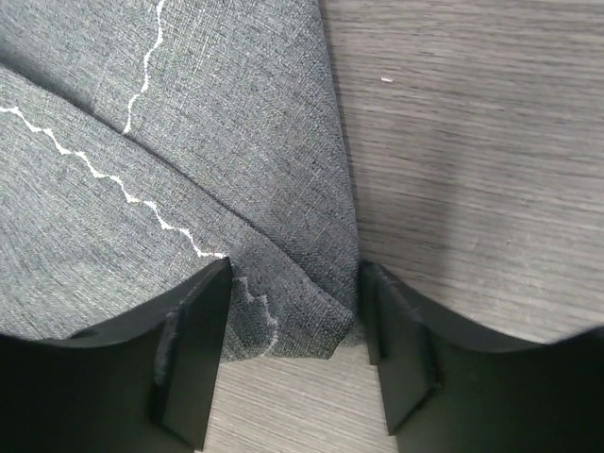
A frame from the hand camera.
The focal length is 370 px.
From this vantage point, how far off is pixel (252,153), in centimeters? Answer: The camera is 15.1 centimeters from pixel (252,153).
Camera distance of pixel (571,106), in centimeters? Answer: Roughly 12.4 centimeters from the viewpoint.
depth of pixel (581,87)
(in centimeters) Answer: Estimated at 12.3 centimeters.
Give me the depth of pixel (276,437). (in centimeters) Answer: It's 17.7 centimeters away.
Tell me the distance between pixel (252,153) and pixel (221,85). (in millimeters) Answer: I'd say 33 millimeters.
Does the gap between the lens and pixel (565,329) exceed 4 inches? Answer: Yes.
